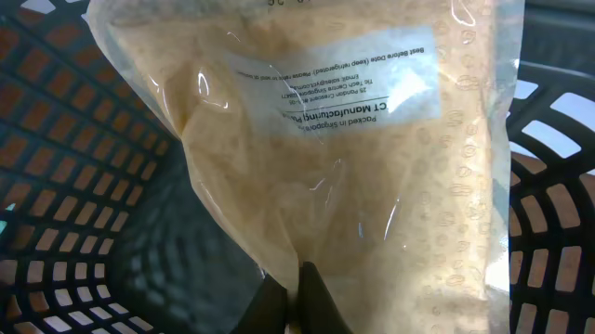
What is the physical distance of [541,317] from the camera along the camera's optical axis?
0.161m

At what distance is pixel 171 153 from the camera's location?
395 mm

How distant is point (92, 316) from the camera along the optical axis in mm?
296

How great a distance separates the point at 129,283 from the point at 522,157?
1.328 ft

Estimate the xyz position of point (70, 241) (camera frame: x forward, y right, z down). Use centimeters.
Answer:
(31.4, -23.6, 8.0)

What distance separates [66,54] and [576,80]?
1.128ft

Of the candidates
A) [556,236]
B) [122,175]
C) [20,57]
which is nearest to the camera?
[556,236]

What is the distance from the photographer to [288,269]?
86 mm

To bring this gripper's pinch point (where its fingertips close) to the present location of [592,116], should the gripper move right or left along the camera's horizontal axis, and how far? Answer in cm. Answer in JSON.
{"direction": "right", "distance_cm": 12.9}

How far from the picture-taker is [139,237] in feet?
1.222

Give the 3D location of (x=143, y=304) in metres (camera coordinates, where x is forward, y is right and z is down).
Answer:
(0.346, -0.175, 0.161)

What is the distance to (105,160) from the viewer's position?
323mm

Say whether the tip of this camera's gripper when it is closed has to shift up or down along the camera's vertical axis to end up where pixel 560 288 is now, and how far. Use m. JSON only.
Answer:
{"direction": "down", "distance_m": 0.029}

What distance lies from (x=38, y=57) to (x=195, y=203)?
0.209 m

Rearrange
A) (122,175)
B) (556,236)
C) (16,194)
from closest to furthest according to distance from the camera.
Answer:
1. (556,236)
2. (16,194)
3. (122,175)

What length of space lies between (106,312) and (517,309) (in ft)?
1.192

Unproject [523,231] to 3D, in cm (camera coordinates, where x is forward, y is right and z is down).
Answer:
(19.4, 14.9, 4.3)

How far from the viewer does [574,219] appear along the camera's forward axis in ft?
0.512

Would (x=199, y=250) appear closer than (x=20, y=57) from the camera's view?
No

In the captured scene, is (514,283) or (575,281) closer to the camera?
(575,281)

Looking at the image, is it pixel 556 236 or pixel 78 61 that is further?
pixel 78 61

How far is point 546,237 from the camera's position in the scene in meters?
0.175

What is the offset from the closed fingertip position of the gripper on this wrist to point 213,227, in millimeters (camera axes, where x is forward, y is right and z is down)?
(269, -98, 40)

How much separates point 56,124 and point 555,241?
38.5 centimetres

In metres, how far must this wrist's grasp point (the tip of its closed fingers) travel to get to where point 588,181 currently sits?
0.154

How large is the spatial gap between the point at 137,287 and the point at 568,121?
0.416 m

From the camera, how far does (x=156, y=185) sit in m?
0.387
